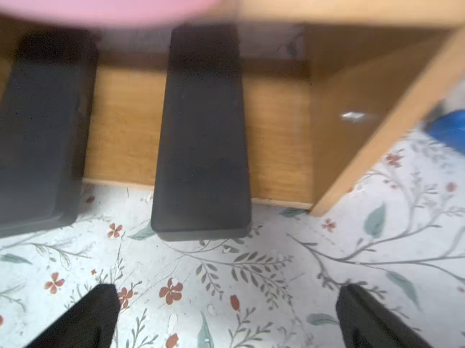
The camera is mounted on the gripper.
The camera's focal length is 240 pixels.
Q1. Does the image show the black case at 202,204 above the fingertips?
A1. Yes.

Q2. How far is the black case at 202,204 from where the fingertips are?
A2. It's 7.9 cm.

